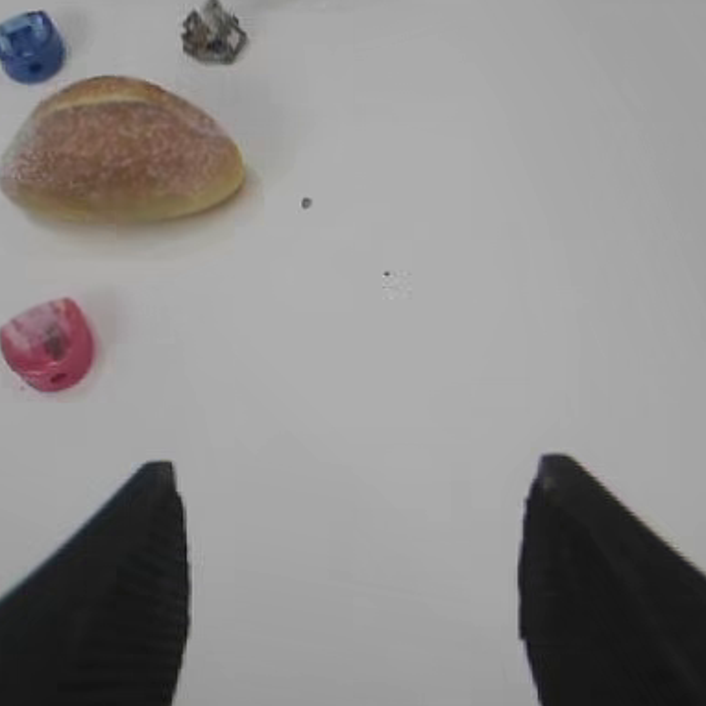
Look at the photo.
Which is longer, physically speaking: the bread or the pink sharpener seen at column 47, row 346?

bread

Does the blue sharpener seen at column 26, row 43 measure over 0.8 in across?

Yes.

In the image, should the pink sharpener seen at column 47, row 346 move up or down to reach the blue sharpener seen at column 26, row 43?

up

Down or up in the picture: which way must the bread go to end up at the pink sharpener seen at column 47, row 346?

down

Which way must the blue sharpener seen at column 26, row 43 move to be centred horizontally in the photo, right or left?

right

